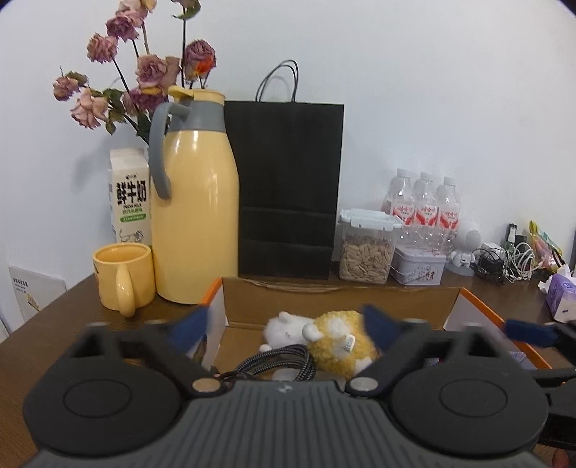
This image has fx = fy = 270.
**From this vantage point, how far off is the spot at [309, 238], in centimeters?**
49.4 centimeters

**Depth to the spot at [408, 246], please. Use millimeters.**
535 millimeters

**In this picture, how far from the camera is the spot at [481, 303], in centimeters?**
26.2 centimeters

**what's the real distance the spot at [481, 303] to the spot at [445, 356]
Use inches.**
10.4 inches

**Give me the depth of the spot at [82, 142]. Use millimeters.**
548 millimeters

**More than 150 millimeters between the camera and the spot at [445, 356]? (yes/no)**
No

